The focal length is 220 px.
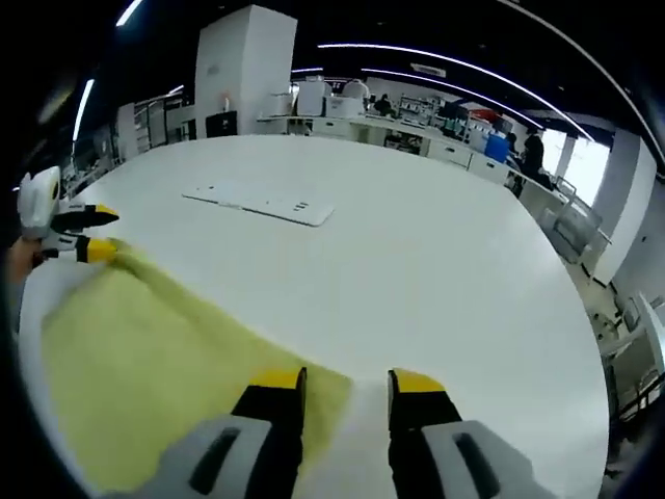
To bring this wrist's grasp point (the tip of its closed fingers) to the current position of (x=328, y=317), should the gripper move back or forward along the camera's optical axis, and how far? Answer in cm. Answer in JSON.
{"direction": "forward", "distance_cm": 4.0}

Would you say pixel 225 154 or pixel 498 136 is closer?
pixel 225 154

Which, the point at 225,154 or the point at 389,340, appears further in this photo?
the point at 225,154

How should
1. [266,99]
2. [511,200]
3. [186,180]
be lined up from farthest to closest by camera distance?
1. [266,99]
2. [511,200]
3. [186,180]

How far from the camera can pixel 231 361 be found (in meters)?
0.125

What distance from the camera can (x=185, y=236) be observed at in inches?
8.99

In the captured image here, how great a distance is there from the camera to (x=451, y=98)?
413.6 centimetres

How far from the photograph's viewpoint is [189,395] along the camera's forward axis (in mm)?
99

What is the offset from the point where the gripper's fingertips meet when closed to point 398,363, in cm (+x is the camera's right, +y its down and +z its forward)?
(2.8, 1.4, 1.5)

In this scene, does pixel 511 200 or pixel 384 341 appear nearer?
pixel 384 341

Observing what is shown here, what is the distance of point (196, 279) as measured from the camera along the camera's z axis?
0.180m

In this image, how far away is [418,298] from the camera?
189mm

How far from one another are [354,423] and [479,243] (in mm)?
283

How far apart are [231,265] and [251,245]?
0.035 meters

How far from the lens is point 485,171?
1.669 m

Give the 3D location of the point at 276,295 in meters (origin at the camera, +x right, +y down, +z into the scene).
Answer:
(-0.056, 0.025, 0.178)

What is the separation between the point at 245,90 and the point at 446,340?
2.906m

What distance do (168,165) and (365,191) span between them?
0.676 meters

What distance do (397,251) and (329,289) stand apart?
9.4 cm

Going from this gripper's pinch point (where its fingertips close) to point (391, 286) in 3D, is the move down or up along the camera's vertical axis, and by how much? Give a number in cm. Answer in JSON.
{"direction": "up", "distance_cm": 3.7}

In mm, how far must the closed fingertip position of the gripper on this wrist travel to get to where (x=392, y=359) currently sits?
31

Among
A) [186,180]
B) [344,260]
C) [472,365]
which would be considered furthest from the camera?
[186,180]

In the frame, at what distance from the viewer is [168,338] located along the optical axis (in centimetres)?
12.4

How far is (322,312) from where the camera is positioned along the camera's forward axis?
171 mm

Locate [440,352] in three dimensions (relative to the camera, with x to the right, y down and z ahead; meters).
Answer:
(0.075, 0.067, 0.149)

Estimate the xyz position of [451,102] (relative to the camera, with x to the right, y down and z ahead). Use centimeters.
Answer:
(281.2, -426.9, 398.6)

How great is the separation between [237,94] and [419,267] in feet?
9.184
